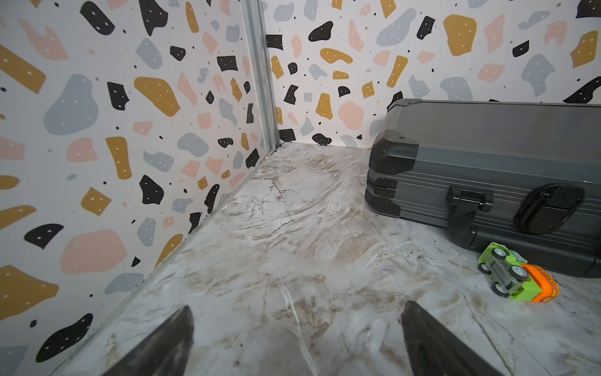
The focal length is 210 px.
**Operator question: is the grey case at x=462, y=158 on the right of the gripper?
Options: Yes | No**
Yes

**Vertically, in the gripper's view, how far is the grey case from the jaws' center line?
Options: 0.025 meters up | 0.025 meters down**
0.025 meters up

**Which way is the green-and-orange toy truck, left or right of the gripper jaws?
Options: right | left**
right

**Does the TCP fall short of the grey case after 0.2 meters along its heading?
Options: No | Yes**
No

